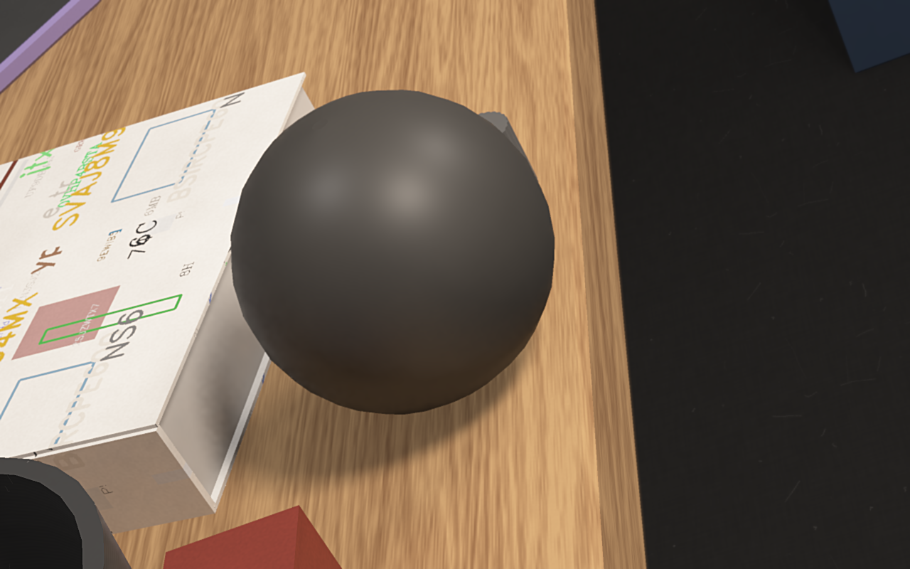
Query: How much farther into the scene does the surface at (828, 273) lie than the surface at (456, 299)? A rough figure will do.
Result: 1476 mm.
Query: What is the depth value of the surface at (898, 249)? A rough figure will do.
Result: 1809 mm.
Query: If I drew a straight line from the surface at (484, 143) to the ball at (392, 252), how long would it be? A rough figure will do.
Result: 32 mm.
Query: Which lies at a shorter distance from the camera: the surface at (902, 114) or the surface at (484, 143)?
Result: The surface at (484, 143).
Query: From where this photo was taken, how far away is the ball at (392, 252)? A rough figure will do.
Result: 346 mm.
Query: Of the two, the surface at (378, 338) and the surface at (87, 390), which is closest to the camera?
Result: The surface at (378, 338).
Query: What's the 3D distance the surface at (87, 390) to the surface at (902, 114)? A rough figure will do.
Result: 1686 mm.
